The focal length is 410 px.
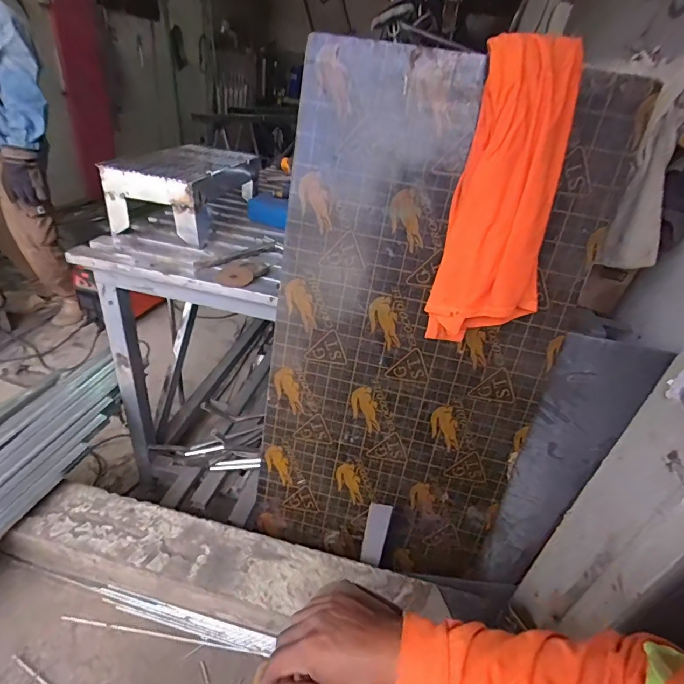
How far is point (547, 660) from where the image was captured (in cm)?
35.8

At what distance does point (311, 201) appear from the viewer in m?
0.758

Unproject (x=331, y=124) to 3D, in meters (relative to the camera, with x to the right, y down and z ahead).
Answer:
(-0.018, -0.377, 0.708)

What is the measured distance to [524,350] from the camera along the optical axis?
787mm

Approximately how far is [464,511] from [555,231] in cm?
62.6

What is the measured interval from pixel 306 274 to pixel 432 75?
0.394m

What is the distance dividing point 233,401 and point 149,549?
100.5 cm

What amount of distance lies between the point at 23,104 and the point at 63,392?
4.141 ft

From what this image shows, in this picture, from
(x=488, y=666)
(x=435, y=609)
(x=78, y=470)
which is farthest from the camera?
(x=78, y=470)

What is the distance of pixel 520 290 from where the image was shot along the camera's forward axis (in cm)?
72.1

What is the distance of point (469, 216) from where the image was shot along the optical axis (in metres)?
0.682

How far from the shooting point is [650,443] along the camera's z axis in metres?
0.588

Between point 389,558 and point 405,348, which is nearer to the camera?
point 405,348

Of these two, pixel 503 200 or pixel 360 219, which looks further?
pixel 360 219

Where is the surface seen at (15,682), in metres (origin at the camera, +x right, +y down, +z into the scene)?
(-0.602, 0.628, 0.753)

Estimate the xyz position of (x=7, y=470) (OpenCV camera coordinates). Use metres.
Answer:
(-0.770, 0.297, 0.941)

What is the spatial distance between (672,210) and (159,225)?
1183 millimetres

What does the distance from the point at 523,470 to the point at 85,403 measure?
1115 millimetres

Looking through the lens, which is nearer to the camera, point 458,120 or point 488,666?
point 488,666

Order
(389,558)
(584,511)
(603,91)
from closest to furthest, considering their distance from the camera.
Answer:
(603,91), (584,511), (389,558)

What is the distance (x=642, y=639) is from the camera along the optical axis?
359 mm

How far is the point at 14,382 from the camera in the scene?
5.847 feet

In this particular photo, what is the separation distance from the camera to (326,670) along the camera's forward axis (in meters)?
0.368
